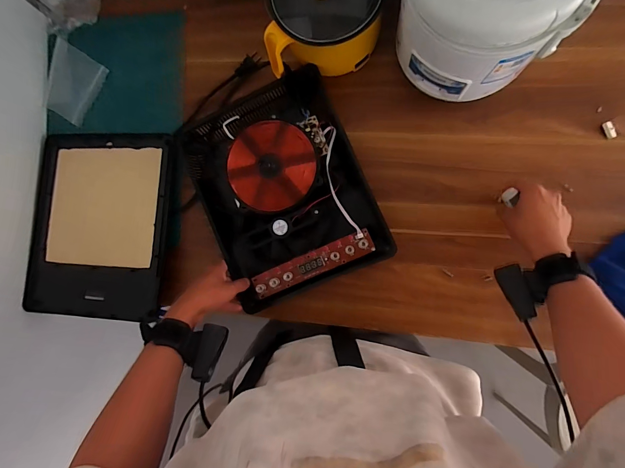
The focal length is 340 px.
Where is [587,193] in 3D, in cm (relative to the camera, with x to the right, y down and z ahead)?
(45.2, -6.6, 55.7)

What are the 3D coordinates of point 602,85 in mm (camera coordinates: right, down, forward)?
(464, -237, 543)

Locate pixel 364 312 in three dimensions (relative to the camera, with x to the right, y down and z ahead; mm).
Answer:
(90, 136, 585)

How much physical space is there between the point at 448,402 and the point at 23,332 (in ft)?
2.60

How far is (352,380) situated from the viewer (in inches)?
14.02

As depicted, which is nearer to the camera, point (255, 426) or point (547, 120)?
point (255, 426)

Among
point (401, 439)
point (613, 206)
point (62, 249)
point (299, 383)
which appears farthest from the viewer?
point (62, 249)

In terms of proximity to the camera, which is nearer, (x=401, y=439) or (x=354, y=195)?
(x=401, y=439)

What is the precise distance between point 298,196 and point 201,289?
0.21 metres

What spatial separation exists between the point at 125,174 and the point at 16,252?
25.0 centimetres

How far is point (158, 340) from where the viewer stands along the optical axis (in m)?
0.42

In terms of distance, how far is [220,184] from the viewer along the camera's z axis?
0.64 meters

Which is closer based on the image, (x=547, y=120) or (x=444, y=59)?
(x=444, y=59)

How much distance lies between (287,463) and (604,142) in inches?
25.62

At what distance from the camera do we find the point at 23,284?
0.67 meters

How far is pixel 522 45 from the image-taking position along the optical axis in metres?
0.40

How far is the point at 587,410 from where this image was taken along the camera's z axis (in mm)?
317

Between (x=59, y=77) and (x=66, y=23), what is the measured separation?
0.10m

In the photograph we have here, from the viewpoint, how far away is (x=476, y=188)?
570 millimetres

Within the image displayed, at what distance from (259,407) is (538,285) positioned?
35.0cm

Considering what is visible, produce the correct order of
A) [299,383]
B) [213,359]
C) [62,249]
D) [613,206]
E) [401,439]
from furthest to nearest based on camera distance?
1. [62,249]
2. [613,206]
3. [213,359]
4. [299,383]
5. [401,439]

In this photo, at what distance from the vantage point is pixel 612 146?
547mm

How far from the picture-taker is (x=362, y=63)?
0.59 metres
